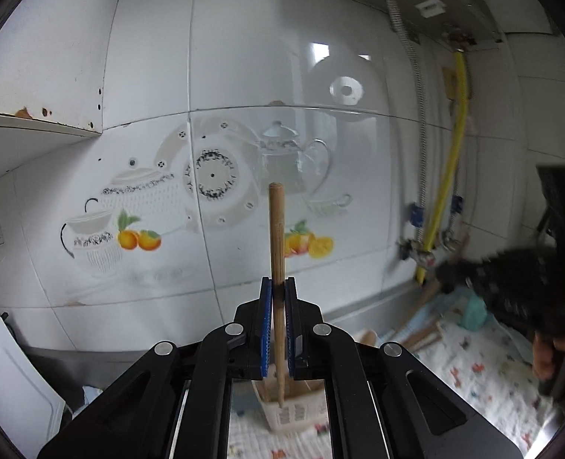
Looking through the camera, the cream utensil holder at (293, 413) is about 24 centimetres away.
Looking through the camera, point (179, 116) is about 24 centimetres away.
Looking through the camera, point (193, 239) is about 30 centimetres away.
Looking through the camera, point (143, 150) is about 24 centimetres away.
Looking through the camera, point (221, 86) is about 25 centimetres away.
